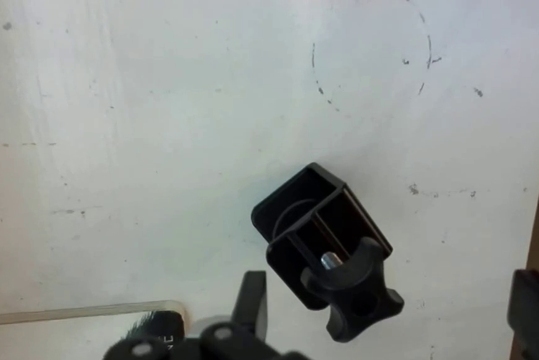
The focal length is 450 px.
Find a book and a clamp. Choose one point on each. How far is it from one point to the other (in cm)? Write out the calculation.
Book: pixel (61, 346), depth ≈ 27.3 cm
Clamp: pixel (326, 239), depth ≈ 21.8 cm
Offset across the image ≈ 17.0 cm
Depth offset = 27.3 − 21.8 = 5.5 cm
Straight-line distance = √(offset across the image² + depth offset²) = √(17.0² + 5.5²) = 17.9 cm
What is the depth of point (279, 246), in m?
0.218
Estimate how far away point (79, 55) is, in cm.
23.5
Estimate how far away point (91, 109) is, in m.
0.244
